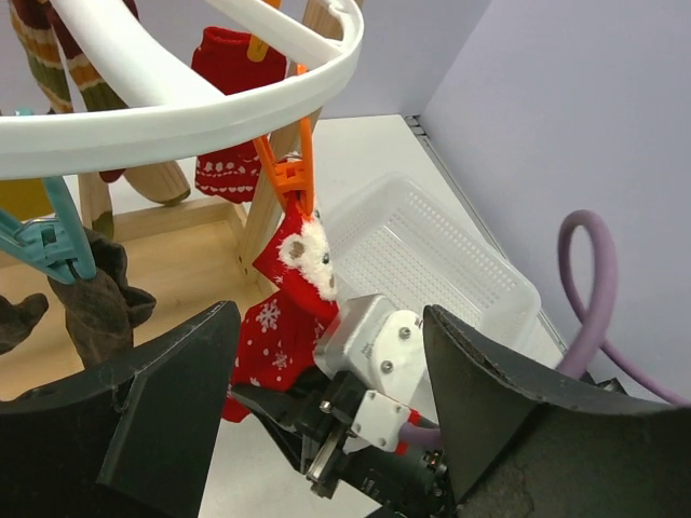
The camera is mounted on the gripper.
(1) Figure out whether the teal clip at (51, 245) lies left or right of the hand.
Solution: Left
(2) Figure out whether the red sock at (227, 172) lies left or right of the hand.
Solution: Left
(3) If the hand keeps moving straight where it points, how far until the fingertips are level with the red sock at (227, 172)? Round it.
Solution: 12 in
